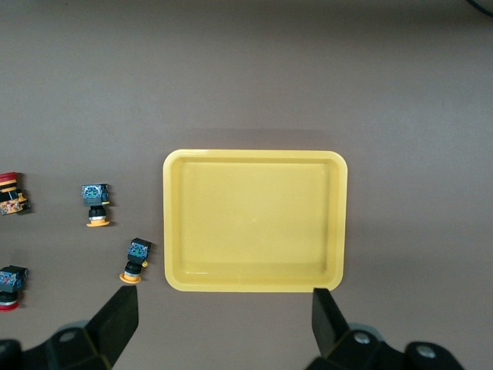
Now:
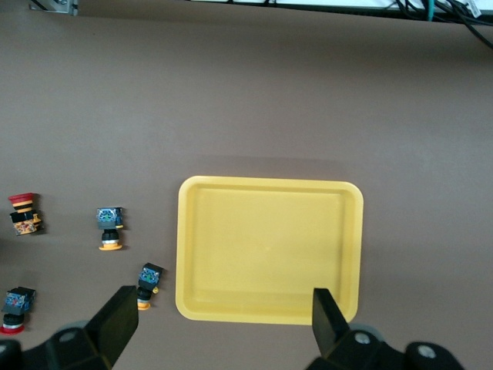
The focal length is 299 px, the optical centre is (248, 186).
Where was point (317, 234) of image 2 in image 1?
[303, 205]
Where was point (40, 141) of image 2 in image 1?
[19, 119]
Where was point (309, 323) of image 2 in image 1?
[296, 290]
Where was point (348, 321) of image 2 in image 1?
[334, 287]
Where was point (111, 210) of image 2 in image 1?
[96, 187]
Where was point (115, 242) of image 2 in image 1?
[102, 218]
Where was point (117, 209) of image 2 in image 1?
[102, 185]
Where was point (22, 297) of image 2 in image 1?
[14, 275]
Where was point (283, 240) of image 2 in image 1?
[269, 212]
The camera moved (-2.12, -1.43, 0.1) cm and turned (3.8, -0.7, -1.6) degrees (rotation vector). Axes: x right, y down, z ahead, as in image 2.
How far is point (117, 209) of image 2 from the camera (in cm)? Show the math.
Match in image 1: (102, 185)
Lens distortion: small
With the camera's turn undone = (102, 185) rotated by (-3.8, 0.7, 1.6) degrees = (106, 201)
Disparity in x = 106 - 117 = -11 px
Pixels from centre = 106 - 248 = -142 px
Depth = (focal length × move right - pixels from centre × move ahead) / disparity = (299 × (-2.12) - (-142) × 0.1) / (-11) = (-633.88 - (-14.2)) / (-11) = -619.68 / (-11) = 56.3 cm
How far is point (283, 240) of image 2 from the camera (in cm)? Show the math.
Match in image 1: (269, 212)
Lens distortion: small
With the camera's turn undone = (269, 212) rotated by (-3.8, 0.7, 1.6) degrees = (272, 233)
Disparity in x = 272 - 283 = -11 px
Pixels from centre = 272 - 248 = 24 px
Depth = (focal length × move right - pixels from centre × move ahead) / disparity = (299 × (-2.12) - 24 × 0.1) / (-11) = (-633.88 - 2.4) / (-11) = -636.28 / (-11) = 57.8 cm
